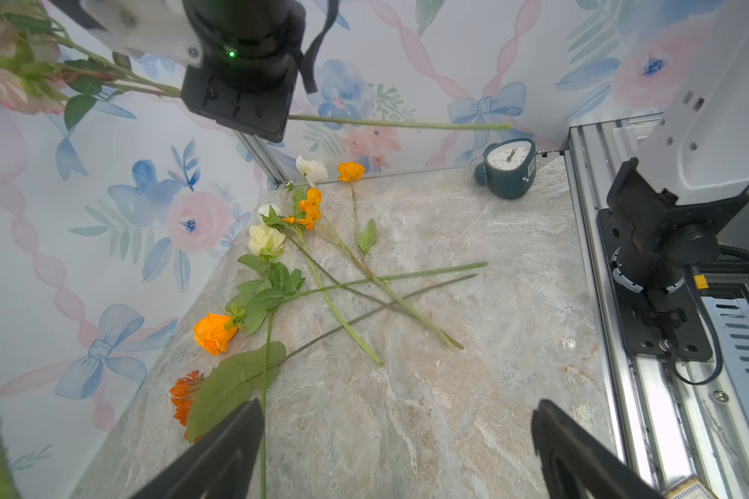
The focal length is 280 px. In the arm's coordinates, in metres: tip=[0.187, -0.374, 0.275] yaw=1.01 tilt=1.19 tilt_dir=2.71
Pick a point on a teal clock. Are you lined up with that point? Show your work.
Teal clock: at (507, 169)
Spot straight below the gripper: (479, 474)
Gap right in the image ≈ 0.118 m
Gap up in the image ≈ 0.362 m
Image right, in the arm's axes = (cos(yaw), sin(yaw)) = (cos(1.01), sin(1.01)) = (0.532, 0.847)
Image up, in the arm's axes = (-sin(yaw), cos(yaw)) = (-0.847, 0.532)
Move = gap right * image right + gap up * image up = 0.118 * (0.532, 0.847) + 0.362 * (-0.847, 0.532) = (-0.244, 0.293) m
New position = tip + move = (0.187, -0.374) + (-0.244, 0.293) = (-0.057, -0.081) m
Length of the move = sqrt((-0.244)^2 + 0.293^2) = 0.381 m
Lined up (within 0.02 m)? 0.381 >= 0.02, so no
